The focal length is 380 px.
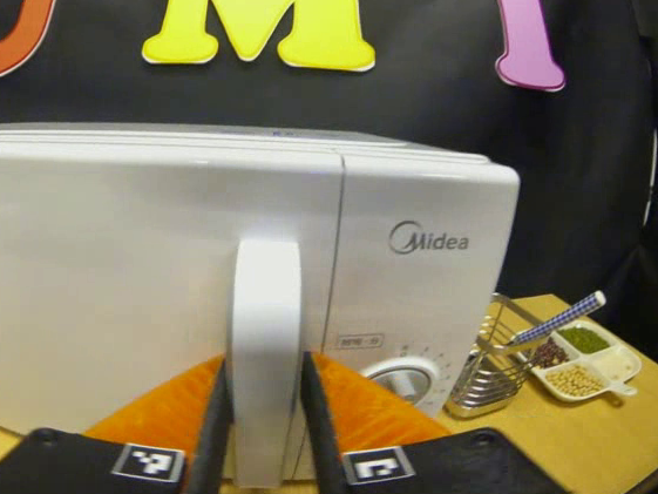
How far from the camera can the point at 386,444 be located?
3.26 inches

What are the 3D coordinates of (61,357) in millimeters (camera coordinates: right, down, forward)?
(-101, 55, 115)

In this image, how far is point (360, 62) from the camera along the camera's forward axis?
45.7cm

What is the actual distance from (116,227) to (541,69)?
0.655 meters

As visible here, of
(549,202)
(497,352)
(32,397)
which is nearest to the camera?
(32,397)

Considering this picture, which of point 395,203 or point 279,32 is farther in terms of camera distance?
point 279,32

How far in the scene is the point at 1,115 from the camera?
371 mm

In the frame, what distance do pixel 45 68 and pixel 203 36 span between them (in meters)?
0.254

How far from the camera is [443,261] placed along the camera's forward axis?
4.77 inches

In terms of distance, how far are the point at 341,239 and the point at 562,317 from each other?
21.4cm

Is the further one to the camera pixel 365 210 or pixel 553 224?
pixel 553 224

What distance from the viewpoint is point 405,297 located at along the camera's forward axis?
0.407 feet

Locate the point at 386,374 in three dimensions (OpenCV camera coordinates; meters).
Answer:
(0.022, 0.055, 0.133)

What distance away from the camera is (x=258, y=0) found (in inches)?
16.31

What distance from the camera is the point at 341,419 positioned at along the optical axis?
9.5 centimetres

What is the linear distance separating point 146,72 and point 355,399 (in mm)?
515

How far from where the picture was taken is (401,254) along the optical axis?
118mm

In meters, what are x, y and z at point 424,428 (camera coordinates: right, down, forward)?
(0.027, 0.057, 0.089)

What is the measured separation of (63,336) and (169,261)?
0.199 feet

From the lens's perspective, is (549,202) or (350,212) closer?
(350,212)

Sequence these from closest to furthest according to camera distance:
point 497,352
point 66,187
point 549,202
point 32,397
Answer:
point 66,187 < point 32,397 < point 497,352 < point 549,202

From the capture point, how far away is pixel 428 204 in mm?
113

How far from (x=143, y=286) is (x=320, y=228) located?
0.198ft
